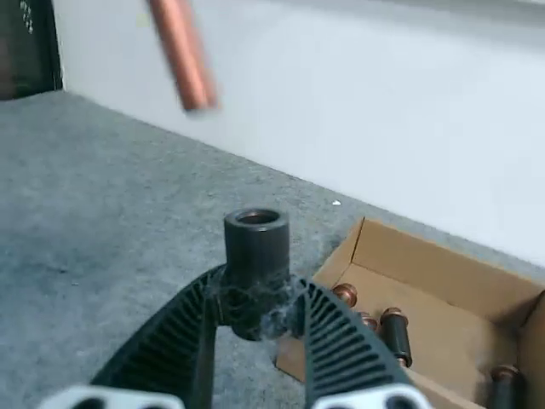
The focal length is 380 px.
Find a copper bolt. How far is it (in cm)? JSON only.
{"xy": [345, 291], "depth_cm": 30.2}
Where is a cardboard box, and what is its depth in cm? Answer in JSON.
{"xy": [475, 314], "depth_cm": 32.7}
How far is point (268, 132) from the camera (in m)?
0.528
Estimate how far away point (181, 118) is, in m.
0.594
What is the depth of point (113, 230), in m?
0.358
